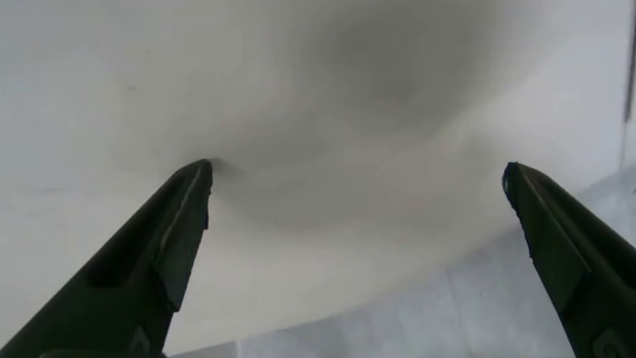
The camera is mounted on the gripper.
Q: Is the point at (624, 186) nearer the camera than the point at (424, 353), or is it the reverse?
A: the point at (624, 186)
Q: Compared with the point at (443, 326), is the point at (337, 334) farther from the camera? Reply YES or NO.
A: YES
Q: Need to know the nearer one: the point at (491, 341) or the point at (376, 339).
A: the point at (491, 341)
